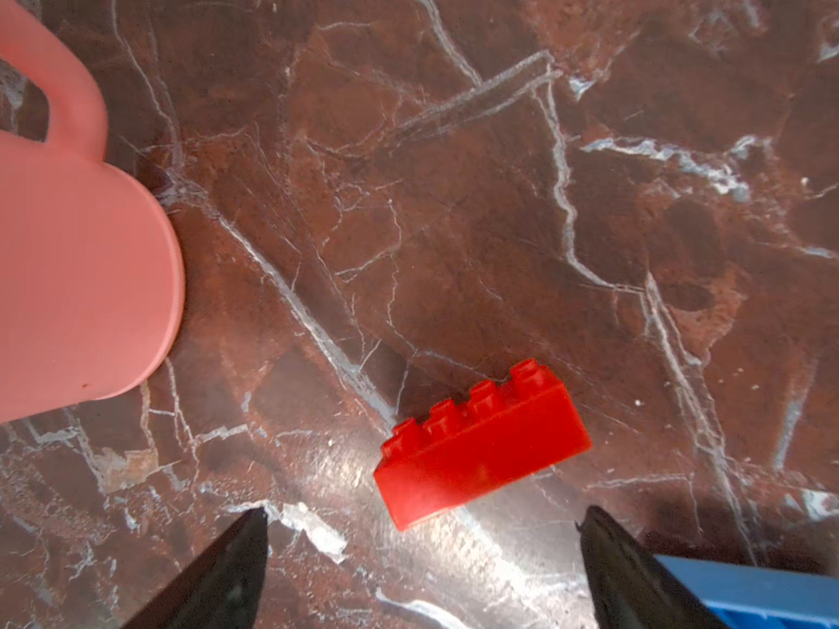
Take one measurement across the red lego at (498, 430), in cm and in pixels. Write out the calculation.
True size ≈ 6.3 cm
Edge pixels: (377, 483), (570, 399)
Size in the image = √((570 - 377)² + (483 - 399)²) = 210 px
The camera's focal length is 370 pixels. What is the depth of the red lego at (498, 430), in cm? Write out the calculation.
Depth = focal length × true size / size in the image = 370 × 6.3 / 210 = 11.1 cm
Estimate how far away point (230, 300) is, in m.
0.152
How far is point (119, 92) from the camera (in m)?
0.153
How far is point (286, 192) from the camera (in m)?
0.145
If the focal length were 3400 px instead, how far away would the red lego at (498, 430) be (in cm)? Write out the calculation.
Depth = focal length × true size / size in the image = 3400 × 6.3 / 210 = 102.0 cm
